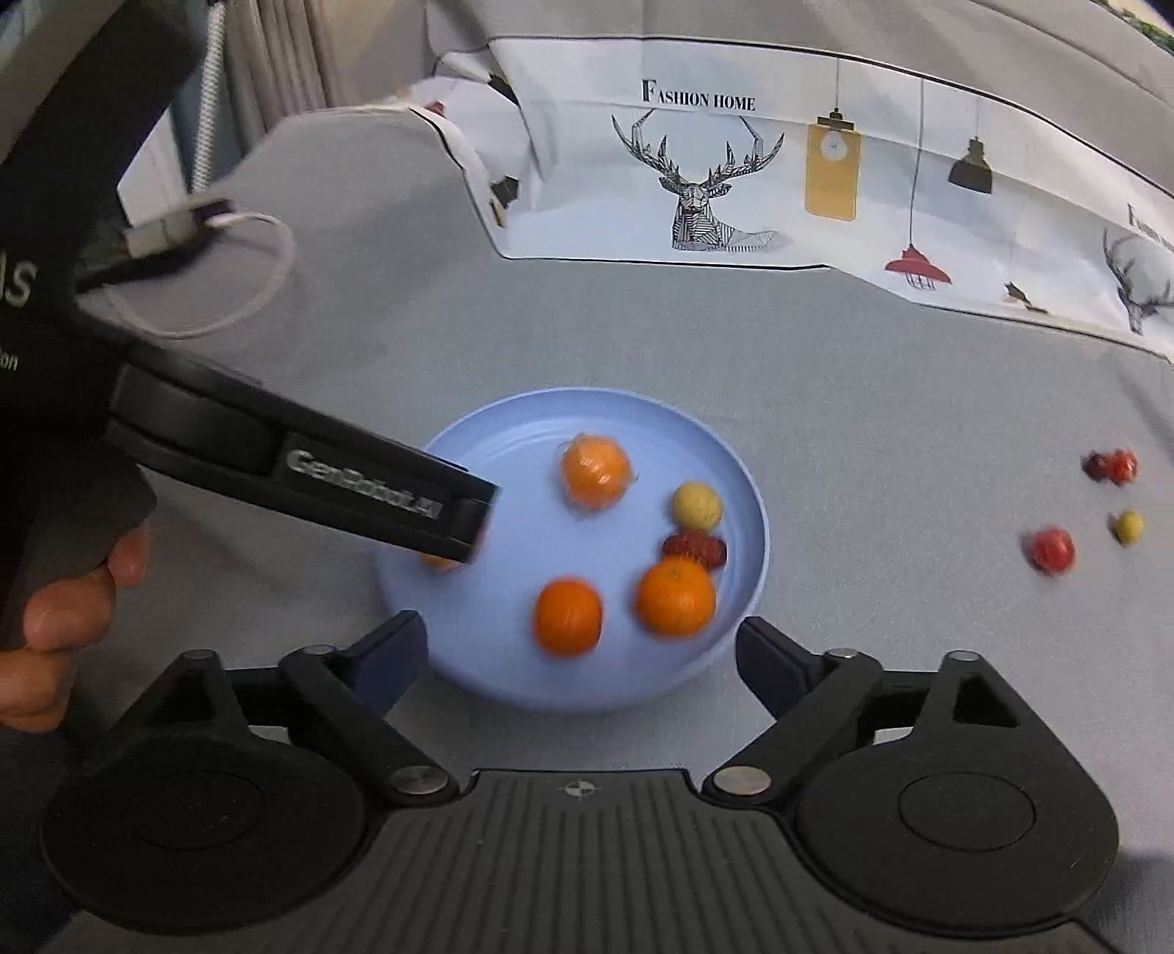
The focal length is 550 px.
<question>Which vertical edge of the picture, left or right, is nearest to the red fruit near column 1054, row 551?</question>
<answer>right</answer>
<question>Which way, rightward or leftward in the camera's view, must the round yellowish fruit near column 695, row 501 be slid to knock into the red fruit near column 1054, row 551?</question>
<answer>rightward</answer>
